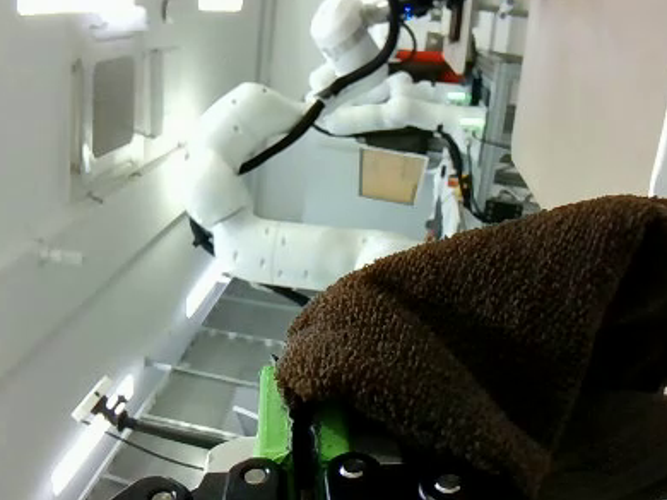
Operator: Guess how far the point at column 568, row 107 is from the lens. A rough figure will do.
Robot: 77 cm
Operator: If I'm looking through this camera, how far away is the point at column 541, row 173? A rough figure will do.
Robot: 88 cm
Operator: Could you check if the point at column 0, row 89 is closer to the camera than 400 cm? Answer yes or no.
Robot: yes
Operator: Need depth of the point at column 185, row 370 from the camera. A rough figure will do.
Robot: 424 cm
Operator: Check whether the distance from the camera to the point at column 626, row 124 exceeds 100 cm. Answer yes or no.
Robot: no
